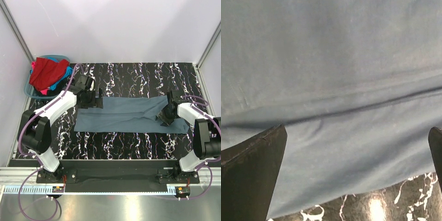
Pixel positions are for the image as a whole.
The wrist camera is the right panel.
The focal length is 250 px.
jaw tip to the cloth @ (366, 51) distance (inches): 4.9
